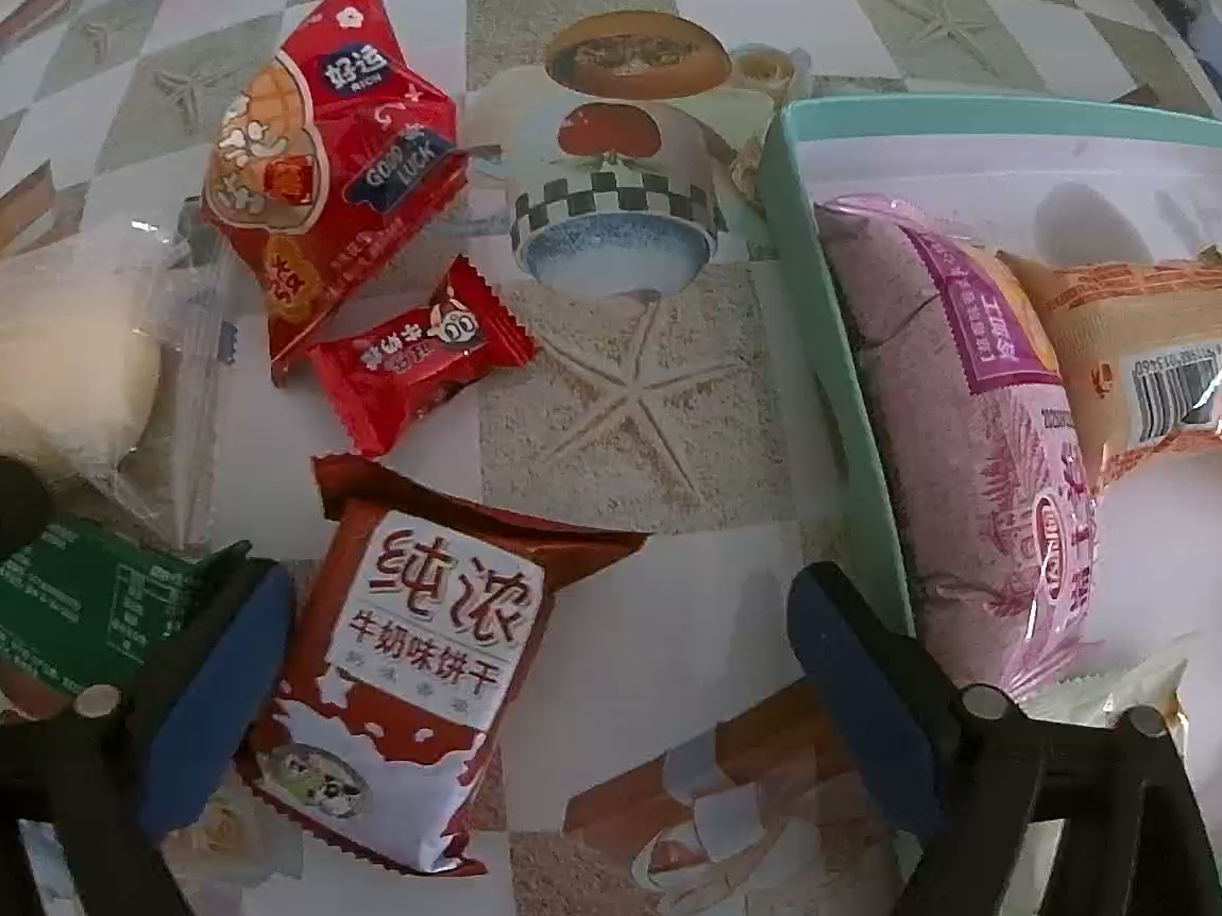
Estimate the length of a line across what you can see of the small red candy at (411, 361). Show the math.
True size ≈ 4.3 cm
Edges: (332, 410), (505, 305)
Size in pixels = √((505 − 332)² + (410 − 305)²) = 202 px
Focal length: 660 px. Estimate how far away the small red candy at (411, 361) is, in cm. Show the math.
Distance = focal length × true size / size in pixels = 660 × 4.3 / 202 = 14.0 cm
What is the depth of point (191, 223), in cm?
16.7
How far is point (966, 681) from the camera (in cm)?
8.0
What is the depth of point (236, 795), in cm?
11.7
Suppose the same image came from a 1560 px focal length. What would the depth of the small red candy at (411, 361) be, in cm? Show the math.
Distance = focal length × true size / size in pixels = 1560 × 4.3 / 202 = 33.2 cm
